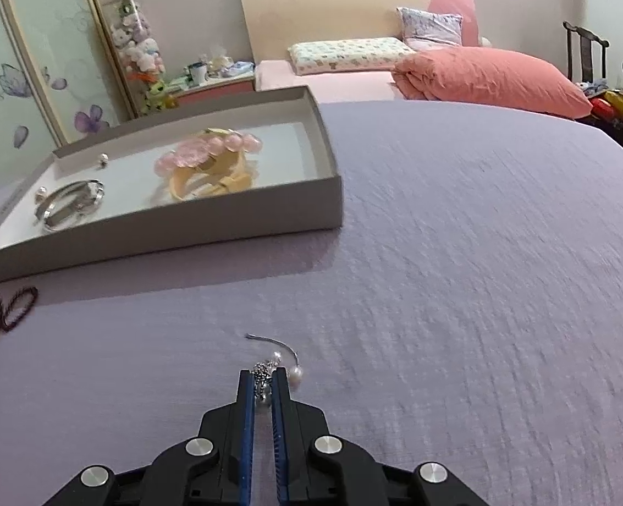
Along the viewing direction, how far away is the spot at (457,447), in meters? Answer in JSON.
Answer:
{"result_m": 0.108}
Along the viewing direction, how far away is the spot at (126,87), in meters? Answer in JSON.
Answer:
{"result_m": 1.863}
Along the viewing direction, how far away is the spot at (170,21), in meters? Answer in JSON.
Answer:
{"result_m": 1.636}
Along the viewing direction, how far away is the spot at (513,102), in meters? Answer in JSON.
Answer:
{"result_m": 0.923}
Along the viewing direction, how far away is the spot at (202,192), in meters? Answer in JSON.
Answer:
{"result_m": 0.205}
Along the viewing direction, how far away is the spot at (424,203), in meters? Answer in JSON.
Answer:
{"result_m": 0.219}
